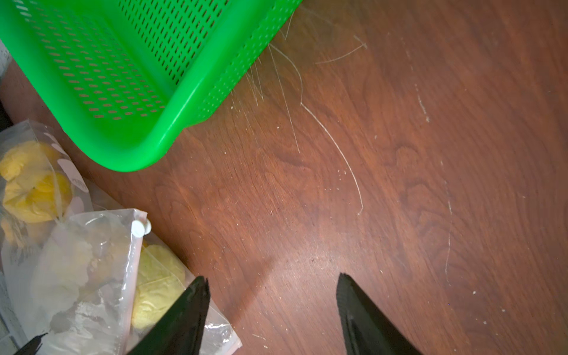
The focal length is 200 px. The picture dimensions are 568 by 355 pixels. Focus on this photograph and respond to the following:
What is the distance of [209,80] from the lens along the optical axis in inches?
4.47

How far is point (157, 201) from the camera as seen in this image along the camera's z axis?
26.6 centimetres

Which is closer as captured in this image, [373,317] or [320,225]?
[373,317]

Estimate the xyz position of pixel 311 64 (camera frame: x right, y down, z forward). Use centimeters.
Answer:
(3.4, -9.3, 18.0)

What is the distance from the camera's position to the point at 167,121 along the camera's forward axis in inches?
4.86

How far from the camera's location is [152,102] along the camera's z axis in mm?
208

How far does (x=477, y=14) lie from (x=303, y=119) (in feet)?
0.456

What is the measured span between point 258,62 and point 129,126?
0.425 feet

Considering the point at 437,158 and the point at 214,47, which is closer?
the point at 214,47

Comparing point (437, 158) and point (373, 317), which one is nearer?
point (373, 317)

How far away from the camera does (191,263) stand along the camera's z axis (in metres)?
0.272

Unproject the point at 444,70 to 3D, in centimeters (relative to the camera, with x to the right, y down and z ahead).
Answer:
(13.2, -7.4, 15.3)

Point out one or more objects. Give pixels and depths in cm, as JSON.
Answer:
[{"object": "green perforated plastic basket", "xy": [147, 154], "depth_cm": 13.5}, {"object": "bare brown wooden table", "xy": [368, 184], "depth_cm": 18.5}]

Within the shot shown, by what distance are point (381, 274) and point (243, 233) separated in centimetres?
15.2

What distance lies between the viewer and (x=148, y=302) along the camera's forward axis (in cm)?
22.9

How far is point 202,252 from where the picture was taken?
0.262 meters

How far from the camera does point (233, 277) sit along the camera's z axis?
0.836 ft

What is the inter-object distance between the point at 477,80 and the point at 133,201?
0.388m
